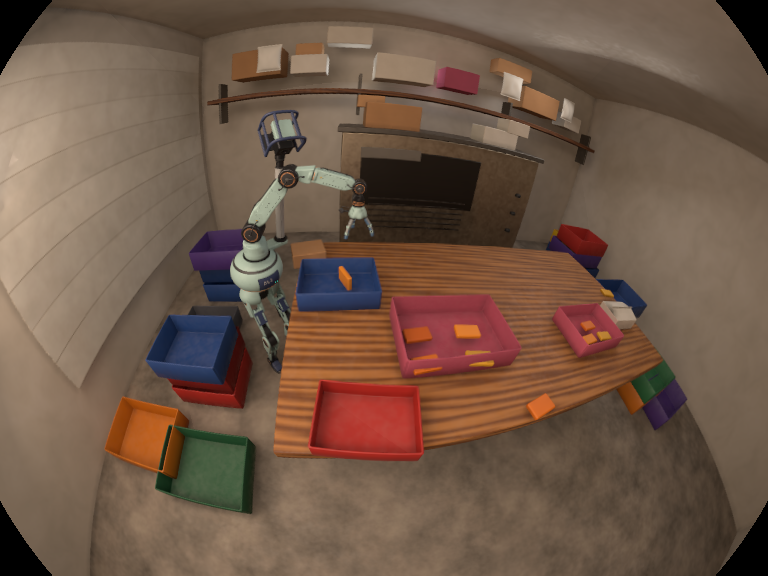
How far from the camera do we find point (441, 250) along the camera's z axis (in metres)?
2.011

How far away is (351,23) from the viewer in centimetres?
202.9

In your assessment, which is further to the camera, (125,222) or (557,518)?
(125,222)

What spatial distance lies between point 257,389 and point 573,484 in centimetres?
248.6

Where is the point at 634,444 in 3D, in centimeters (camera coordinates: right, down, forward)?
(229.8, 143.6, 132.5)

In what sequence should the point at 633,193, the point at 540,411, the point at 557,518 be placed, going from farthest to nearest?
the point at 633,193
the point at 557,518
the point at 540,411

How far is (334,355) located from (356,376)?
0.148 metres

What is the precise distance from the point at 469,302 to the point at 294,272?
2159mm

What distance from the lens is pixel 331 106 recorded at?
271.6 centimetres

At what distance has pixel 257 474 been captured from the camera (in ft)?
4.040

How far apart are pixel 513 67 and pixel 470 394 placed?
11.667 feet

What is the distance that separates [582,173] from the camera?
3.440 metres

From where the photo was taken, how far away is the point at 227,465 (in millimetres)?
1217

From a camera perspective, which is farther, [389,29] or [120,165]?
[389,29]

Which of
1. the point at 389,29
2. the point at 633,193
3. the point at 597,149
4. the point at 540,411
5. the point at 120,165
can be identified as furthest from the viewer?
the point at 597,149

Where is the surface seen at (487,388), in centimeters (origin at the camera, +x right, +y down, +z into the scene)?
(46.0, 44.7, 105.8)

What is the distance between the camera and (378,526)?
3.545 feet

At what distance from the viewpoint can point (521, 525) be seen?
1029 millimetres

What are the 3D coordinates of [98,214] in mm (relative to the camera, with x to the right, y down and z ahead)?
(-2148, -553, 1091)

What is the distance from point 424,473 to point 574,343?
3.975 ft

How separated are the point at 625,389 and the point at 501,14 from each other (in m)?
3.773

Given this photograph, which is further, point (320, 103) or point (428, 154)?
point (320, 103)

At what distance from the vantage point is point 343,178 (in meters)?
1.168
